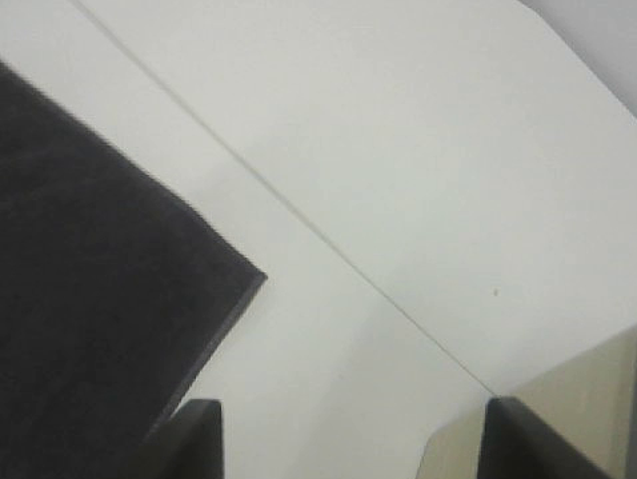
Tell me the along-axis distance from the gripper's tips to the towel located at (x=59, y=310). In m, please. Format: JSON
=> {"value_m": 0.238}
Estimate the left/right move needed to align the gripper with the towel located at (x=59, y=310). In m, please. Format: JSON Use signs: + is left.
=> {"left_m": 0.156}
